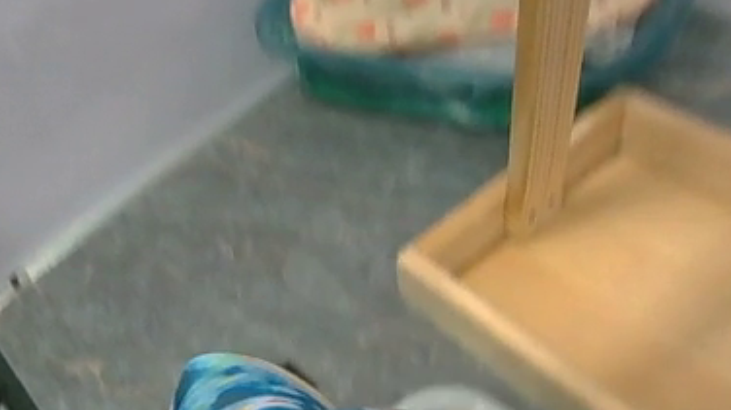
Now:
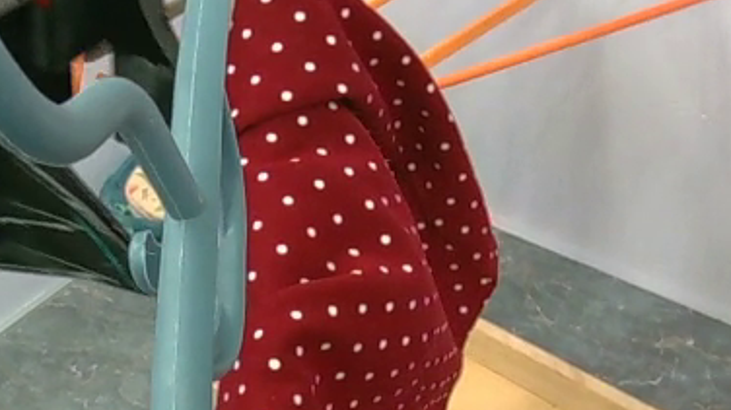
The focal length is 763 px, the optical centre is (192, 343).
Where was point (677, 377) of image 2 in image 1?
out of view
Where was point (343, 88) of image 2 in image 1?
out of view
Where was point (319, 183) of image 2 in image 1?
out of view
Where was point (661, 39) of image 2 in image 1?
out of view
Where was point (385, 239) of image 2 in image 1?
out of view
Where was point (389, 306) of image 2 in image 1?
out of view
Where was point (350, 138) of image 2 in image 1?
out of view
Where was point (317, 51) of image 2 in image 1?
out of view
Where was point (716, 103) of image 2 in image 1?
out of view
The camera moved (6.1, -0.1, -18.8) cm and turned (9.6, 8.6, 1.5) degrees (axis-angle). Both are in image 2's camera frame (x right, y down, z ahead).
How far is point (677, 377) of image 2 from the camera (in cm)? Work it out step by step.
In image 1: out of view, so can't triangulate
Depth ≈ 72.2 cm
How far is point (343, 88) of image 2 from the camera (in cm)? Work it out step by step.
In image 1: out of view, so can't triangulate
Depth ≈ 26.6 cm
